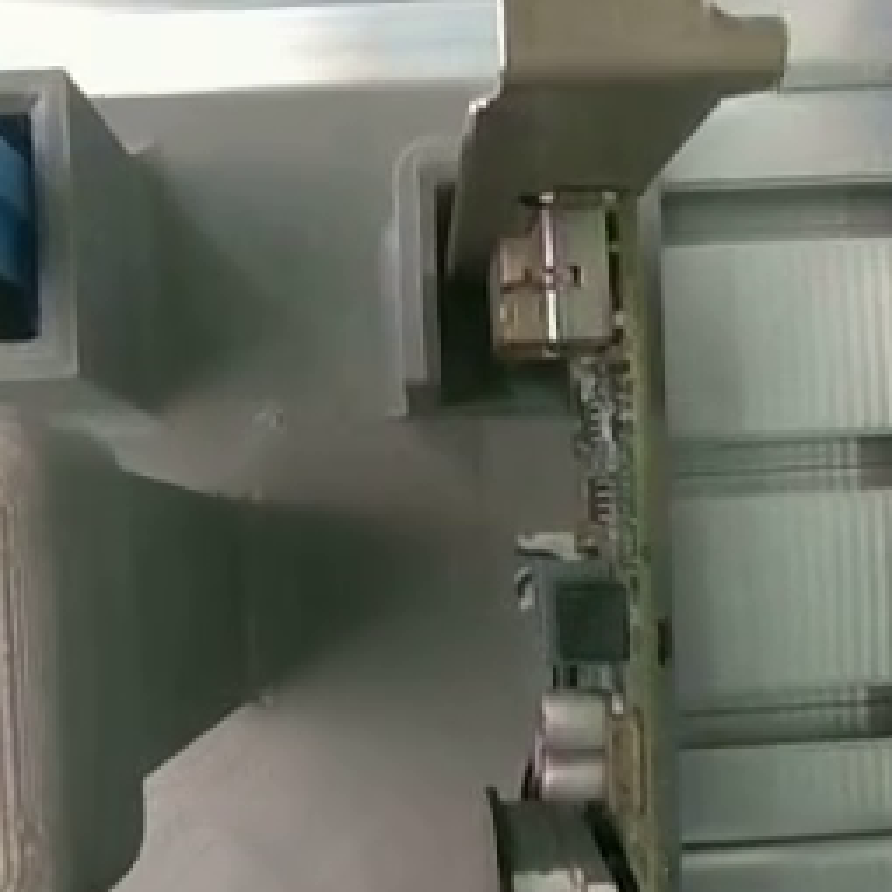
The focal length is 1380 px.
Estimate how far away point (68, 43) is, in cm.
21.2
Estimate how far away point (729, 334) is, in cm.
21.7
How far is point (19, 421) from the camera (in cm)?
7.2
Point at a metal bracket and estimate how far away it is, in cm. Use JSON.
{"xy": [624, 57], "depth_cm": 9.0}
